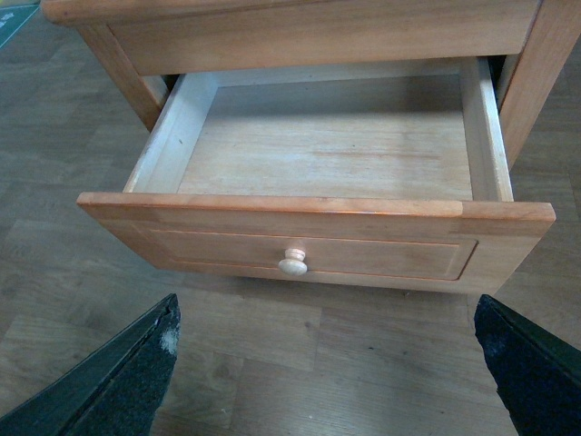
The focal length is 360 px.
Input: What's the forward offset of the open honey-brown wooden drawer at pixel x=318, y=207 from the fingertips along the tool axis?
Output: I'd say 0.157 m.
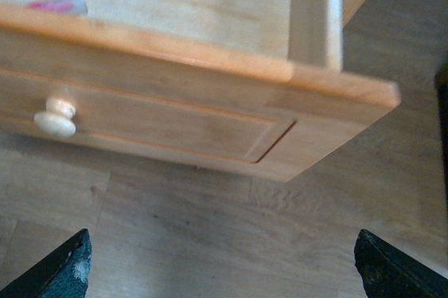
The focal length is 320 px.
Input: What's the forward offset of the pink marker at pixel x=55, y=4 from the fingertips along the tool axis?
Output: I'd say 0.226 m.
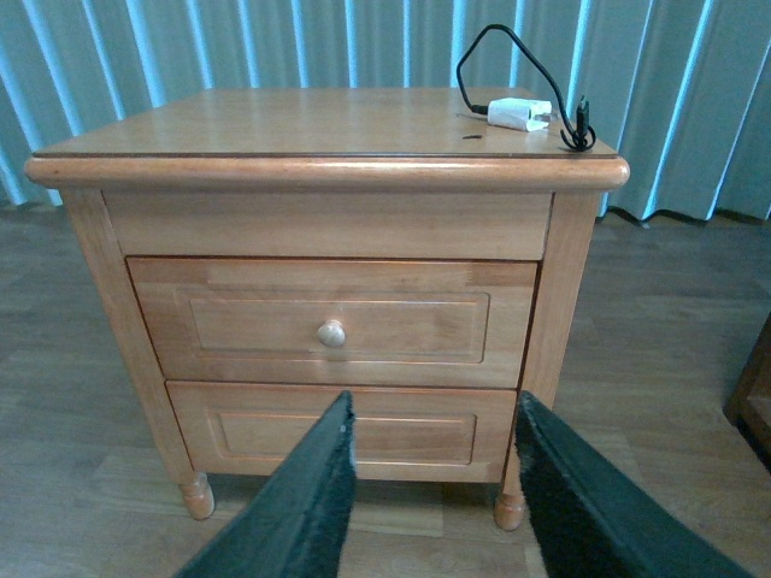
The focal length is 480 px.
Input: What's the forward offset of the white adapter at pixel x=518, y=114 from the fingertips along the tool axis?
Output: I'd say 0.384 m.
